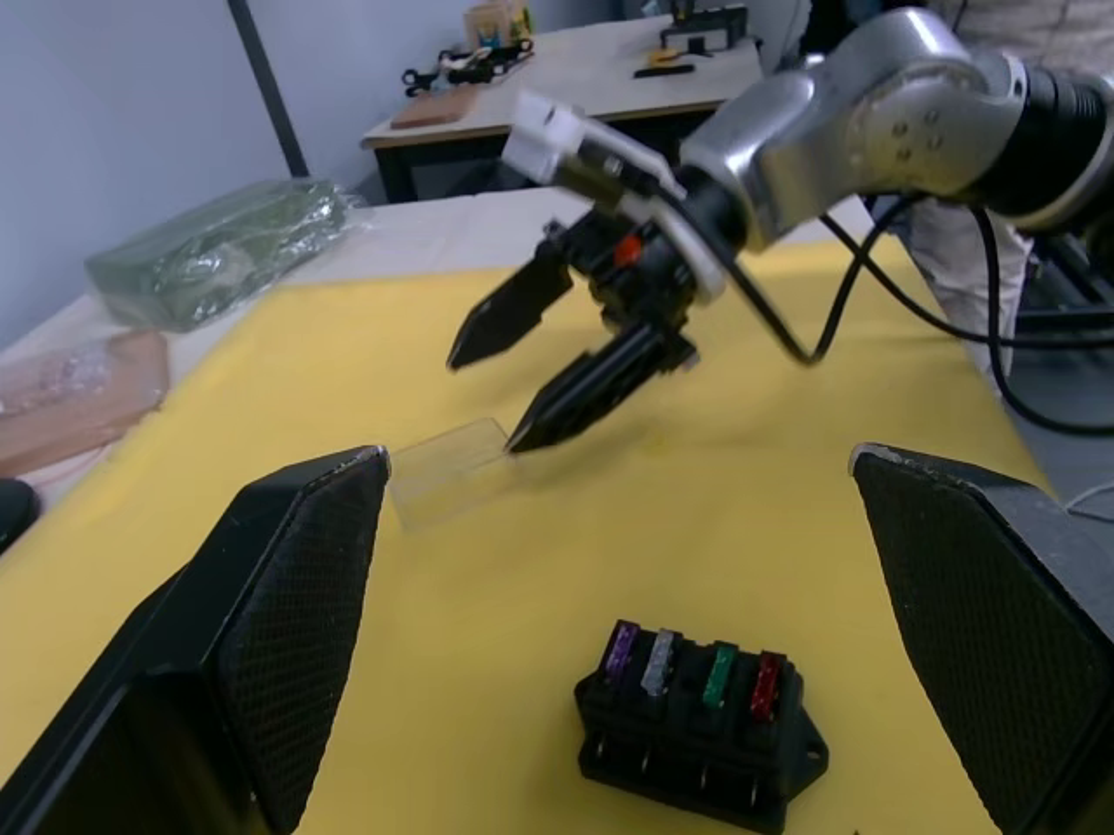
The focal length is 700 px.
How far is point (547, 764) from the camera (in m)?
0.22
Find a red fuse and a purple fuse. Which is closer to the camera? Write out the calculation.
Red fuse: at (763, 696), depth ≈ 19.8 cm
Purple fuse: at (624, 634), depth ≈ 22.2 cm
Depths: 19.8 < 22.2
Closer: red fuse
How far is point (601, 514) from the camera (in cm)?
30.7
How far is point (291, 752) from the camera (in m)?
0.07
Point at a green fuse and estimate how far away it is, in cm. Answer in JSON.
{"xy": [724, 653], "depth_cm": 21.0}
